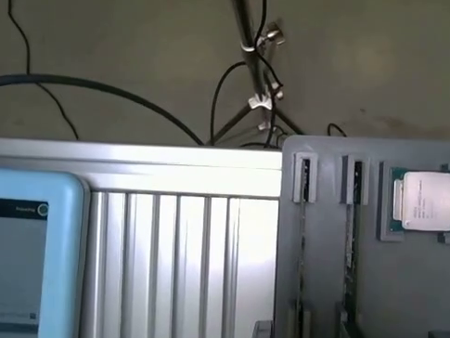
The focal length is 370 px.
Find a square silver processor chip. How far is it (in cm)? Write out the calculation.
Location: (428, 197)
Edge pixels: (426, 230), (428, 171)
Span in the image = √((428 - 426)² + (230 - 171)²) = 59 px
Actual span ≈ 4.2 cm
Distance = focal length × actual span / span in the image = 370 × 4.2 / 59 = 26.3 cm
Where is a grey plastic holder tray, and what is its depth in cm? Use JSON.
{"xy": [425, 282], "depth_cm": 27.5}
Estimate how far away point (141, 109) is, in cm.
111.7
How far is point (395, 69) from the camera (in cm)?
112.3
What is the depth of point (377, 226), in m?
0.273
